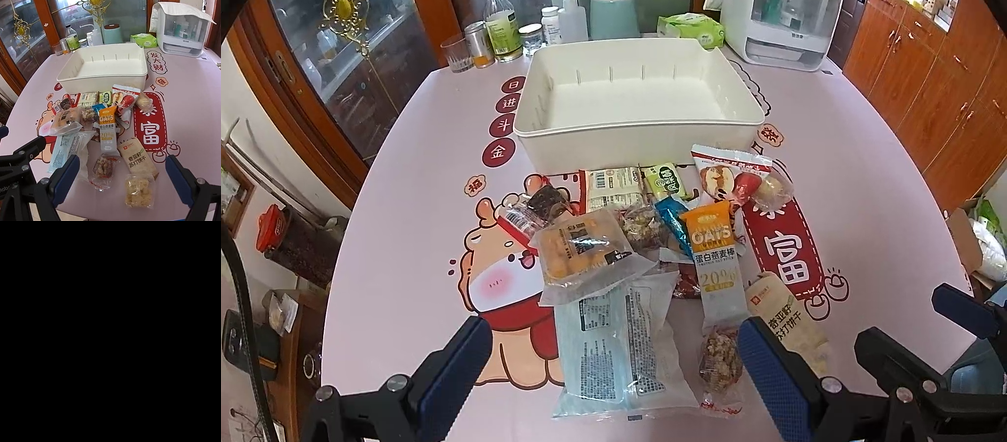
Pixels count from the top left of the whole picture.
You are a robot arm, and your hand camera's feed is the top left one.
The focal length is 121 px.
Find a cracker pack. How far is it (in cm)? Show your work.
Location: (137, 157)
Endpoints: (126, 165), (147, 154)
Size in the image = √((147 - 126)² + (165 - 154)²) = 24 px
Physical size ≈ 5.9 cm
Distance from the camera = focal length · physical size / size in the image = 121 · 5.9 / 24 = 29.7 cm
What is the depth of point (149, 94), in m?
0.41
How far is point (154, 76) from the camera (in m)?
0.45
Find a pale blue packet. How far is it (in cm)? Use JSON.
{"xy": [67, 149], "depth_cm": 28.6}
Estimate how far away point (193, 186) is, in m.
0.07
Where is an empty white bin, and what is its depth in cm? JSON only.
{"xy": [102, 81], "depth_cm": 36.8}
